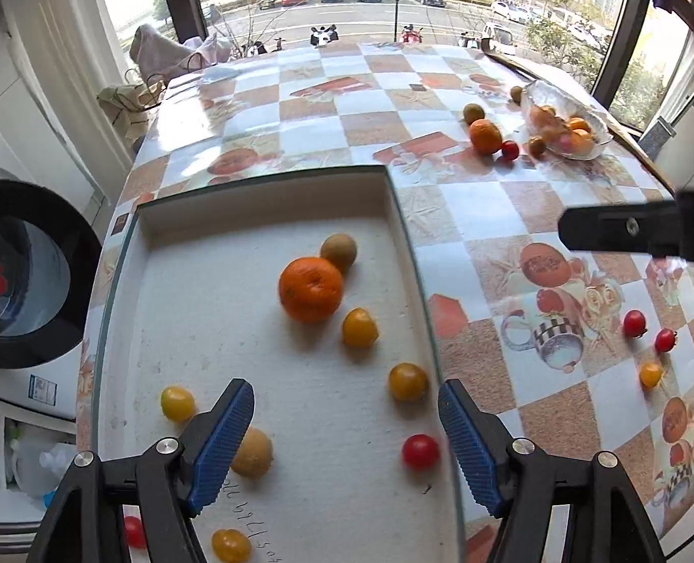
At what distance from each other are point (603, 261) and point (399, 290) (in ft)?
0.674

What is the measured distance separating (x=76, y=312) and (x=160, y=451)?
2.278ft

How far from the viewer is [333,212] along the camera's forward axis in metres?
0.241

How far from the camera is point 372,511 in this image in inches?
5.46

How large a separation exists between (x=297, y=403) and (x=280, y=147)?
242 millimetres

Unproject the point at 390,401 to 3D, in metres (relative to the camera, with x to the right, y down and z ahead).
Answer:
(0.026, 0.069, 0.170)

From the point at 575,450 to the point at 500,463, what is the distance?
15.8 centimetres

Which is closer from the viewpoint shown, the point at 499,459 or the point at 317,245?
the point at 499,459

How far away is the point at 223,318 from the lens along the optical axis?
0.652 feet

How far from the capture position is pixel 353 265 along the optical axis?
21.6 centimetres

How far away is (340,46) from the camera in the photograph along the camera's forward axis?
42.1cm

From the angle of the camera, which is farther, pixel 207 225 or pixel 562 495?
pixel 207 225

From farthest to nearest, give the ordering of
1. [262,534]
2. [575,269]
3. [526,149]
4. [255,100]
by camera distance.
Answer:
[255,100]
[526,149]
[575,269]
[262,534]

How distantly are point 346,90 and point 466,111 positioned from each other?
0.153m

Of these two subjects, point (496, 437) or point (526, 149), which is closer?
point (496, 437)

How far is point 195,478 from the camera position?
60 millimetres

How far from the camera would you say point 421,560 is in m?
0.121

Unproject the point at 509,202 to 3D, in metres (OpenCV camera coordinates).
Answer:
(0.146, -0.073, 0.250)

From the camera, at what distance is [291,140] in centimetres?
29.7

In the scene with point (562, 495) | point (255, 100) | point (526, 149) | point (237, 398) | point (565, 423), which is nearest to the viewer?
point (562, 495)

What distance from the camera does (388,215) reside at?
23.3 cm

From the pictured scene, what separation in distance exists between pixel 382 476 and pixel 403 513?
0.088 feet

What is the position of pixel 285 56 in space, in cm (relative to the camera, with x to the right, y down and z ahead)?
(-9.9, -37.3, 41.2)
